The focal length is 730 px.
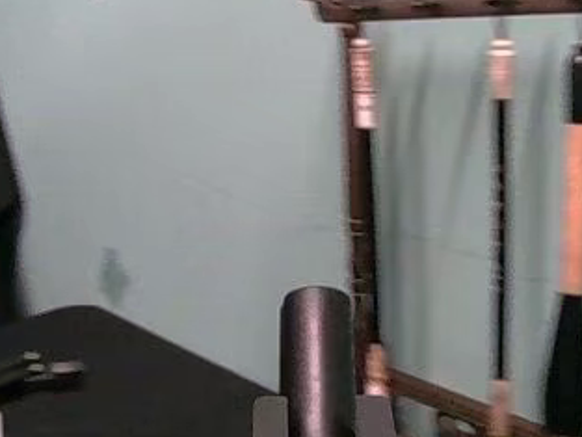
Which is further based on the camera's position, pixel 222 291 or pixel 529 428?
pixel 222 291

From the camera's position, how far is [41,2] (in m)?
0.82

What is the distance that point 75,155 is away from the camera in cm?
85.2

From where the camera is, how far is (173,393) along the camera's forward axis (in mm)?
680

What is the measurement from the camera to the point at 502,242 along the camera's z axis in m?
0.37

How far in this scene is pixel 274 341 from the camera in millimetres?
663

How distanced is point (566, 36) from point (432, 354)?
24.1 centimetres

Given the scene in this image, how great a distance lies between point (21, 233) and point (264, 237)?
1.735 ft

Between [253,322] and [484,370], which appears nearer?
[484,370]

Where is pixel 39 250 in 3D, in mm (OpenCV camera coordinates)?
(-341, 43, 994)

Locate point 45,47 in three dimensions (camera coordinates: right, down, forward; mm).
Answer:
(-284, -198, 837)

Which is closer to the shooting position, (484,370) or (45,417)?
(484,370)

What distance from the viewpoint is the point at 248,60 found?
0.59m

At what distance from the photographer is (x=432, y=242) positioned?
1.636 ft

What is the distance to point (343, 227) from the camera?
0.56 metres

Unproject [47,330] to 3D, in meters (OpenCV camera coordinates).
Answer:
(-0.281, 0.128, 0.847)

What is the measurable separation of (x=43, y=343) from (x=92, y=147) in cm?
22.3

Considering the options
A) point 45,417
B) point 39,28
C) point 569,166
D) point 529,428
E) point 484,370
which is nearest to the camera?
point 569,166

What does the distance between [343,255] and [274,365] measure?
0.502 feet

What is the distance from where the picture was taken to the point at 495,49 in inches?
13.60

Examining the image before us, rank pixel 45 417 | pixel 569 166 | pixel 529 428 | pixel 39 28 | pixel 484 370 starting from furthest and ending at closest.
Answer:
1. pixel 39 28
2. pixel 45 417
3. pixel 484 370
4. pixel 529 428
5. pixel 569 166

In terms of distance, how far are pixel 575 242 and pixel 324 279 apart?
0.28 meters

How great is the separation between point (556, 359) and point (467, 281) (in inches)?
5.36
